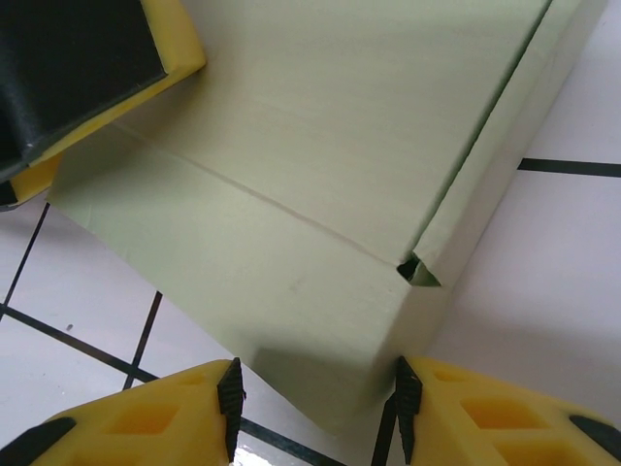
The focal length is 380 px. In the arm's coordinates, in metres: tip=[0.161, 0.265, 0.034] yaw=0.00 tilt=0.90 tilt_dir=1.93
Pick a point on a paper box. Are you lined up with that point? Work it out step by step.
Paper box: pixel (345, 143)
Going straight down, the gripper lands at: (318, 378)
Gap right in the picture ≈ 0.015 m
Gap up in the picture ≈ 0.054 m
Picture right, in the arm's axes = (cos(yaw), sin(yaw)) = (cos(0.00), sin(0.00)) = (1.000, 0.000)
Picture up, in the arm's axes = (-sin(yaw), cos(yaw)) = (0.000, 1.000)
Move = gap right × picture right + gap up × picture up = 0.015 × (1.000, 0.000) + 0.054 × (0.000, 1.000) = (0.015, 0.054) m
Target = tip + move = (0.161, 0.265) + (0.015, 0.054) = (0.176, 0.319) m
Length of the move = √(0.015² + 0.054²) = 0.056 m
Lined up (within 0.02 m)? 0.056 ≥ 0.02, so no
